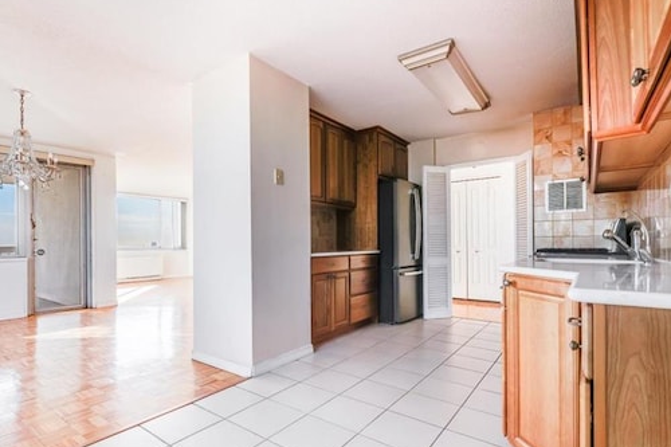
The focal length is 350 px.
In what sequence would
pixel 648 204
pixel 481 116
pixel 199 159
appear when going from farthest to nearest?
pixel 481 116, pixel 199 159, pixel 648 204

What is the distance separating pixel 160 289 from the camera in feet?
23.5

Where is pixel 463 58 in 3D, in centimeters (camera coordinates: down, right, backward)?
(-125, 96, -286)

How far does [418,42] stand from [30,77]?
313cm

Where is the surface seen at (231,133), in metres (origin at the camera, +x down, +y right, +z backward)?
(-0.69, -0.82, -2.72)

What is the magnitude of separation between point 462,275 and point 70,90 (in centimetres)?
584

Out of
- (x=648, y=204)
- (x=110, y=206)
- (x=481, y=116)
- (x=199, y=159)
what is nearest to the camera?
(x=648, y=204)

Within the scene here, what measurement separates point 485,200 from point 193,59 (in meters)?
4.88

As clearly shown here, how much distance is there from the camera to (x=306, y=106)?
10.6 ft

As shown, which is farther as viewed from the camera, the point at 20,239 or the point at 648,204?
the point at 20,239

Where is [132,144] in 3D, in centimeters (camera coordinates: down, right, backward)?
(-113, -296, -494)

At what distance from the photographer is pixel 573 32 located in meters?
2.55

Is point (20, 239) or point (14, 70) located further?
point (20, 239)

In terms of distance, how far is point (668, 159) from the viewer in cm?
187

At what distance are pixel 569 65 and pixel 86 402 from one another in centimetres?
426

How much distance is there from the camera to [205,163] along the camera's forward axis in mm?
2870

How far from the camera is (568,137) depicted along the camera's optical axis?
3.75 meters

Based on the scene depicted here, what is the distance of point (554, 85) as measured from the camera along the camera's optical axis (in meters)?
3.36

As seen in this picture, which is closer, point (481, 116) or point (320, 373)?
point (320, 373)

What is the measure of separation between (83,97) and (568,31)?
13.2 ft

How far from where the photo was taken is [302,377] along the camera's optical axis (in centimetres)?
251

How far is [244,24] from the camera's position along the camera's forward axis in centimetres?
227

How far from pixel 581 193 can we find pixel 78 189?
654 centimetres
